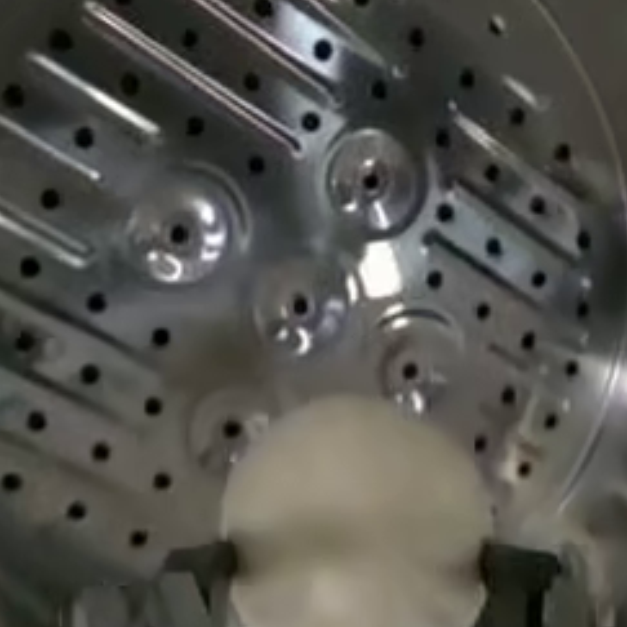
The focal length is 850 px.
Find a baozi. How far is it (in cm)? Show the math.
Position in the image: (354, 514)
Opposite edges: (220, 518), (491, 518)
Size in pixels = 491 - 220 = 271 px
Actual size: about 7.6 cm
Depth = focal length * actual size / size in pixels = 850 * 7.6 / 271 = 23.8 cm
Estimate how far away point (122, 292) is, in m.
0.282
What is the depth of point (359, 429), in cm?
23.8
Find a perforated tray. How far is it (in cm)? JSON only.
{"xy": [285, 298], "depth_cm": 29.8}
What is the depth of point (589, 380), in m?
0.342
